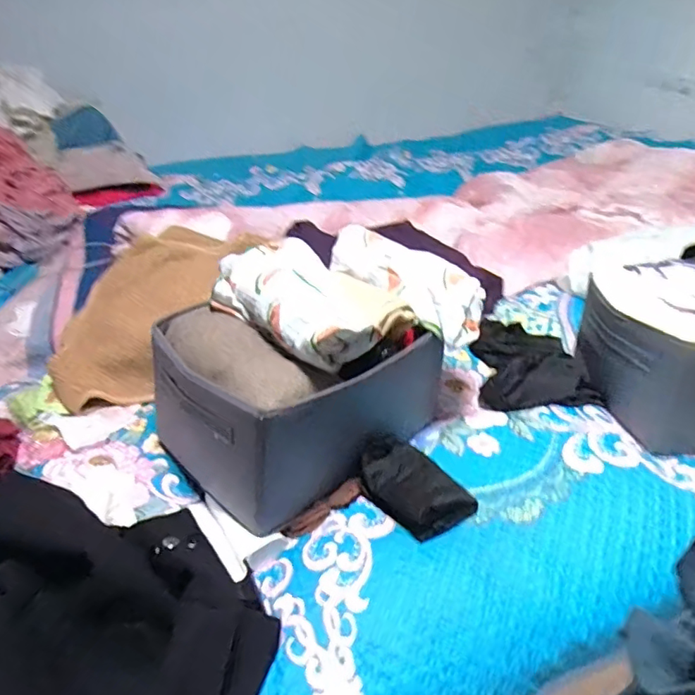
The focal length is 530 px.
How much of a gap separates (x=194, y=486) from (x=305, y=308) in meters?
0.300

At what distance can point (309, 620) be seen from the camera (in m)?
0.558

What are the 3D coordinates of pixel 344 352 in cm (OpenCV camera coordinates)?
(-0.4, 0.6, 64.0)

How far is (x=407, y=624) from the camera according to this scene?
21.75 inches

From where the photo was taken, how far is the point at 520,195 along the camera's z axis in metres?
1.444

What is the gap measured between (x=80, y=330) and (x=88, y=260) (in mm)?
298

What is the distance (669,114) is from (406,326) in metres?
1.899

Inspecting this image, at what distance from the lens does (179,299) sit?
93.2 cm

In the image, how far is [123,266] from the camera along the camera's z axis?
0.935m

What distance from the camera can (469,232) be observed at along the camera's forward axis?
1.304m

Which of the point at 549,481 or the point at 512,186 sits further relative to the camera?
the point at 512,186

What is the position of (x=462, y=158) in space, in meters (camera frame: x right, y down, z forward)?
(0.429, -0.702, 1.976)

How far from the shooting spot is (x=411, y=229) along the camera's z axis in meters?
1.279

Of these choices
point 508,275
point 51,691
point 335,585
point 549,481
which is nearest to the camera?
point 51,691

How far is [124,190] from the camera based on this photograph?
1694 mm

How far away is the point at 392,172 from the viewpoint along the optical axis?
1833 mm

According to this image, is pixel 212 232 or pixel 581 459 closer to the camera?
pixel 581 459

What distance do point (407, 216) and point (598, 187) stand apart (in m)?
0.620

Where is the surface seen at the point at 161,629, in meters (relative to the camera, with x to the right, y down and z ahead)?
(-0.178, 0.270, 0.507)

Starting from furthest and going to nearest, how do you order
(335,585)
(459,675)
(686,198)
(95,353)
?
(686,198), (95,353), (335,585), (459,675)

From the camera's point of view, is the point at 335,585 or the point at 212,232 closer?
the point at 335,585

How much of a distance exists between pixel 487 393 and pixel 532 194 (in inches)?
31.90

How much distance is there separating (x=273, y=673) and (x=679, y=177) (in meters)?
1.653
